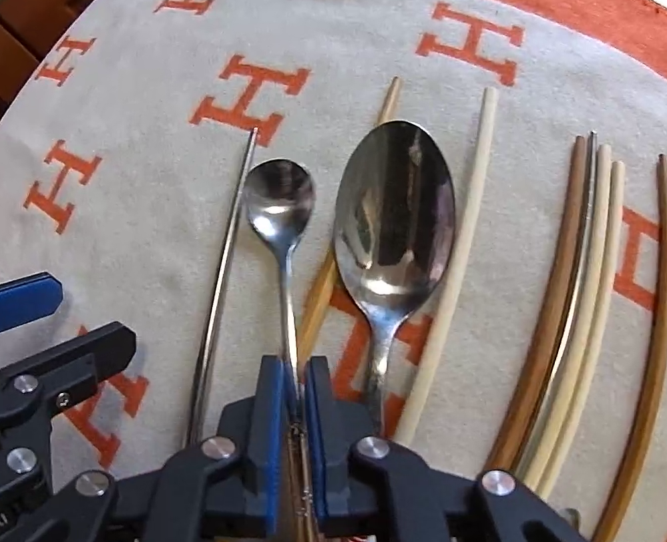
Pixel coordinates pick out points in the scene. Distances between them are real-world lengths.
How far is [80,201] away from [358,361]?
0.153m

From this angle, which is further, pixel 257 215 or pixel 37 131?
pixel 37 131

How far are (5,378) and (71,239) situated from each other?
104mm

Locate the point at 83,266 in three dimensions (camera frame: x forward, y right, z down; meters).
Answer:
(0.161, -0.113, -0.002)

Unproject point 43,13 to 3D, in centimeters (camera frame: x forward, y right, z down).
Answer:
(24.3, -25.5, -23.5)

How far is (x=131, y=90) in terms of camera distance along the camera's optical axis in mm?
188

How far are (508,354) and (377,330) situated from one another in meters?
0.045

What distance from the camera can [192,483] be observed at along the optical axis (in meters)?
0.066

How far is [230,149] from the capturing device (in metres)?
0.164

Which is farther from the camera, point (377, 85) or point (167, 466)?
point (377, 85)

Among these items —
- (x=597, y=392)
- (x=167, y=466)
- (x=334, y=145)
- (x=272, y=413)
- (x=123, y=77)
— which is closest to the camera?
(x=167, y=466)

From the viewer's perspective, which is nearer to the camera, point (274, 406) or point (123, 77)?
point (274, 406)

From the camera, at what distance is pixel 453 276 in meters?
0.134

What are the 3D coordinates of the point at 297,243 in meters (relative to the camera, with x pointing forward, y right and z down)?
(0.146, -0.013, -0.010)

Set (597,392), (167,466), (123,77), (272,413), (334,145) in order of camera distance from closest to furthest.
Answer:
(167,466)
(272,413)
(597,392)
(334,145)
(123,77)

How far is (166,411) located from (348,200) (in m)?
0.101

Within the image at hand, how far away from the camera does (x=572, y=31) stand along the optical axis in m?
0.154

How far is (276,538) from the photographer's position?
11.9cm

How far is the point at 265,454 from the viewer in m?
0.077

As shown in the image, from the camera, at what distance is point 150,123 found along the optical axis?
0.582ft

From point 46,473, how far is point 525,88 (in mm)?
210

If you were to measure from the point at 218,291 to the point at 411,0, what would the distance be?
170 mm

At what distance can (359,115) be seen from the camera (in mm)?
158
